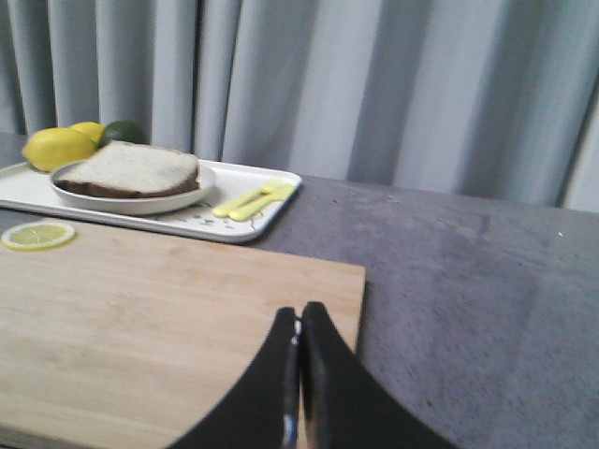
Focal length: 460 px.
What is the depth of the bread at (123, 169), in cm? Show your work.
Actual span ≈ 14.9 cm
Edge pixels: (68, 169), (197, 169)
Span in the image = 197 − 68 = 129 px
Distance from the camera = focal length × actual span / span in the image = 460 × 14.9 / 129 = 53.1 cm
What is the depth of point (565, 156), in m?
0.695
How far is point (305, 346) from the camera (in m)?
0.092
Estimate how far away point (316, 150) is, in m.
0.800
